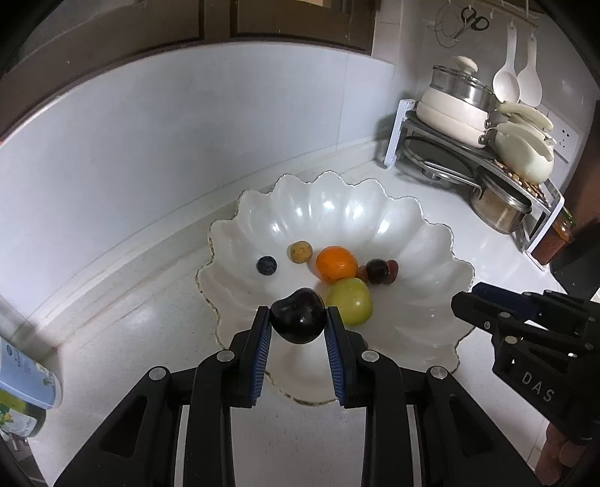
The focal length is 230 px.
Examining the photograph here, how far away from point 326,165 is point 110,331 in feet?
1.411

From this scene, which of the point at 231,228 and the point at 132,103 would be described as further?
the point at 231,228

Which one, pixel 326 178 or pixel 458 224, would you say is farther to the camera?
pixel 458 224

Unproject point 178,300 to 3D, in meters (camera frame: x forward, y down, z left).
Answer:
(0.243, 0.054, 0.140)

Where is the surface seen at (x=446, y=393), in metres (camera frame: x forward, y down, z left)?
(0.052, 0.044, -0.047)

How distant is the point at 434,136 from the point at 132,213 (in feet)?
1.655

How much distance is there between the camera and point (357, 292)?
20.1cm

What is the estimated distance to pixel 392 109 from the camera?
1.488 ft

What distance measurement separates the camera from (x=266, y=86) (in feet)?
0.752

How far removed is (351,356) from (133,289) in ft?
0.941

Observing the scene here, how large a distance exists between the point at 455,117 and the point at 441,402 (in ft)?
1.539

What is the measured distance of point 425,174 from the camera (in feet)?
1.577

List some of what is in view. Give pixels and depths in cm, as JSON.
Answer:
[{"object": "bowl", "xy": [431, 232], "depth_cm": 25.9}, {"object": "plum", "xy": [298, 320], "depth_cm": 10.9}, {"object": "apple", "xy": [351, 305], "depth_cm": 19.8}]

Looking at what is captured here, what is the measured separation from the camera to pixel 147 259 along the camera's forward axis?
24.4cm

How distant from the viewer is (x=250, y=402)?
6.3 cm

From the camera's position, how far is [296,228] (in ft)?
0.965

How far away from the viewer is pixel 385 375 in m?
0.066

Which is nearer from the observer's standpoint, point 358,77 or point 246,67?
point 246,67
